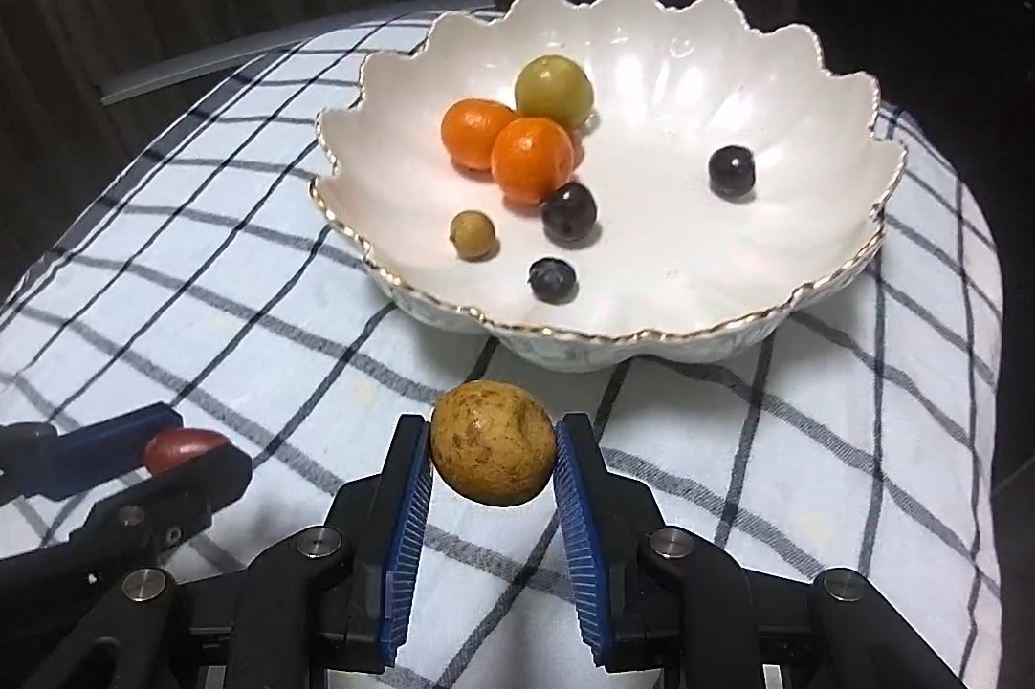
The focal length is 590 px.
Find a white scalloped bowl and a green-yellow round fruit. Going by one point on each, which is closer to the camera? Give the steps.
White scalloped bowl: at (687, 272), depth ≈ 26.4 cm
Green-yellow round fruit: at (555, 91), depth ≈ 32.4 cm
Comparison: 26.4 < 32.4
Answer: white scalloped bowl
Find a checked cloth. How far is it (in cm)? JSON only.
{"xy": [204, 290], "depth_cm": 30.6}
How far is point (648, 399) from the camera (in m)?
0.231
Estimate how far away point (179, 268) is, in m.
0.321
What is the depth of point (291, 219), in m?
0.338
